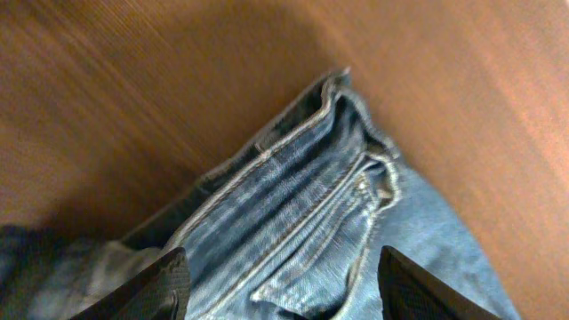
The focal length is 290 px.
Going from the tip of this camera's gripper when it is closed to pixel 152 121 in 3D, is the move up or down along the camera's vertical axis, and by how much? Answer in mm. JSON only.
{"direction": "up", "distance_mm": 57}

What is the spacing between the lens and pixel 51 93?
0.151 metres

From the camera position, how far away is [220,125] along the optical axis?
186 millimetres

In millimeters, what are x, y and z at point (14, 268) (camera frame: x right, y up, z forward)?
(-141, -57, 150)

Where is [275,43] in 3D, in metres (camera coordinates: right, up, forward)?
(-0.007, 0.080, 0.196)

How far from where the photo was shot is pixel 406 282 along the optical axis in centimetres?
7.3

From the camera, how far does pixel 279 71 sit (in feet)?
0.650

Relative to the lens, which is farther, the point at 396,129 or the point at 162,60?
the point at 396,129

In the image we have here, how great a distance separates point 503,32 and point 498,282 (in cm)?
25.3

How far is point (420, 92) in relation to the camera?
247 mm

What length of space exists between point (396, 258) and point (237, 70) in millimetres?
150

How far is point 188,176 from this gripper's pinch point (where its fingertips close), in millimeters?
106

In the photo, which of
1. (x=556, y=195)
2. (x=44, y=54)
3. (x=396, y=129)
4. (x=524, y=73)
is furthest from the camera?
(x=556, y=195)

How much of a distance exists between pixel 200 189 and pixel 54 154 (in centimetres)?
7.9

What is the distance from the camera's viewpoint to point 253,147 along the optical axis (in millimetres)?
192

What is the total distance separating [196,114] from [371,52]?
14.3 centimetres

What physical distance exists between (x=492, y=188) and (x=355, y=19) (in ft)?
0.729

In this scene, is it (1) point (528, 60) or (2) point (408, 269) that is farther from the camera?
(1) point (528, 60)

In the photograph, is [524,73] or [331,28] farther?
[524,73]

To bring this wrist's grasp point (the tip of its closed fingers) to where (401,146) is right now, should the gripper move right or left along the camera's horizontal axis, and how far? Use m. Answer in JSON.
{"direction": "right", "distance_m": 0.100}

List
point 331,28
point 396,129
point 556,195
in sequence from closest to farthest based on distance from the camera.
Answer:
point 331,28, point 396,129, point 556,195

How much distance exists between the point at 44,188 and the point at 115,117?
0.052 m

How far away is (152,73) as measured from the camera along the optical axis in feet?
0.553

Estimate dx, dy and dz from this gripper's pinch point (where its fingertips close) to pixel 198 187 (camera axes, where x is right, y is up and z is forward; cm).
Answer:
(-5.4, 1.7, 8.8)

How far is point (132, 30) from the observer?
0.163 m

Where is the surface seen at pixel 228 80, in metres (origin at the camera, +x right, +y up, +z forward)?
(-0.037, 0.052, 0.186)

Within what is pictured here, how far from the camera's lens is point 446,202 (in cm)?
26.7
